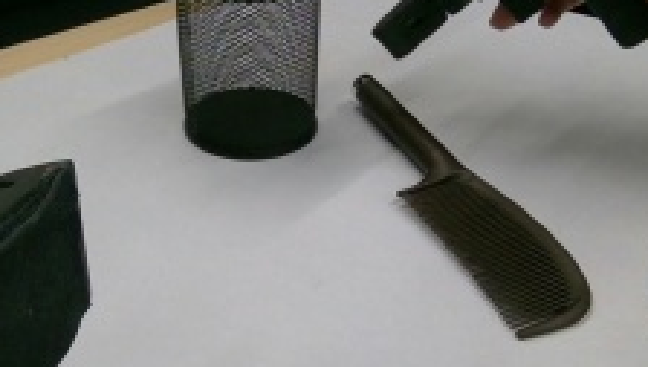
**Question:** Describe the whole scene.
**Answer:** A dark comb lies on a white surface, with a black mesh holder standing behind it. Dark parts poke in at the left edge and the top right, where some fingertips also show. A strip of light wood-coloured material runs across the top left corner.

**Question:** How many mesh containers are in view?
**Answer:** One

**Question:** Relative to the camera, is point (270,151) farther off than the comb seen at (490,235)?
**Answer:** Yep

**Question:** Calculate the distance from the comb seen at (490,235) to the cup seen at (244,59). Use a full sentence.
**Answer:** The real-world distance between the comb seen at (490,235) and the cup seen at (244,59) is approximately 6.1 inches.

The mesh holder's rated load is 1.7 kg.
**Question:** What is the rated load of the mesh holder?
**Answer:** 1.7 kg

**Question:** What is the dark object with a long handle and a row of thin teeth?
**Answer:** A comb

